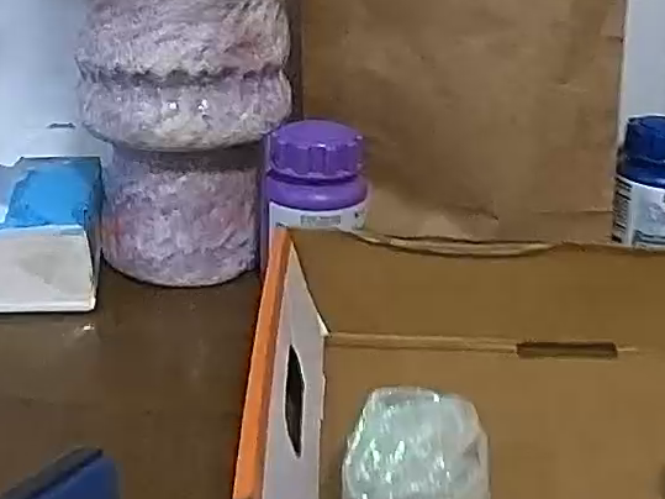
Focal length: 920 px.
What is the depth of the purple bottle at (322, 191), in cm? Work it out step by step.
Real size ~ 6.1 cm
Edges: (262, 187), (367, 195)
Size in the image = sqrt((367 - 262)**2 + (195 - 187)**2) = 105 px
Distance from the camera = focal length * real size / size in the image = 920 * 6.1 / 105 = 53.4 cm
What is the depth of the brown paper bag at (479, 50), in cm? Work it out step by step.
Real size ~ 19.7 cm
Edges: (303, 42), (621, 57)
Size in the image = sqrt((621 - 303)**2 + (57 - 42)**2) = 318 px
Distance from the camera = focal length * real size / size in the image = 920 * 19.7 / 318 = 57.0 cm
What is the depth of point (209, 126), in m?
0.498
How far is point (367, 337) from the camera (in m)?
0.499
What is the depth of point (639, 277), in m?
0.494
